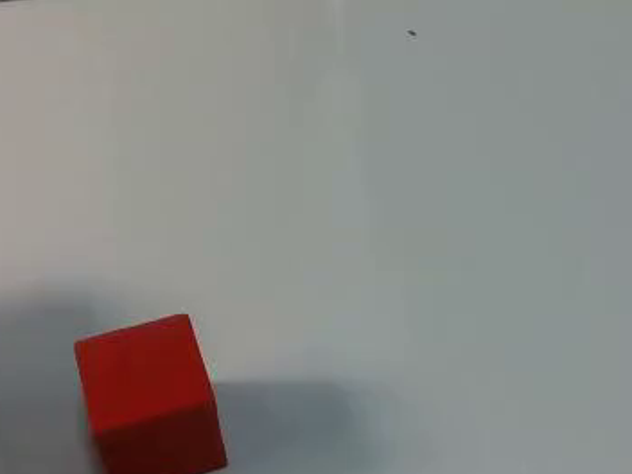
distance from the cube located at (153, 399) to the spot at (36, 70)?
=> 32.5 centimeters.
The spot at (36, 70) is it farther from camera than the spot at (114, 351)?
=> Yes.
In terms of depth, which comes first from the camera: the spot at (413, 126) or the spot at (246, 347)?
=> The spot at (246, 347).
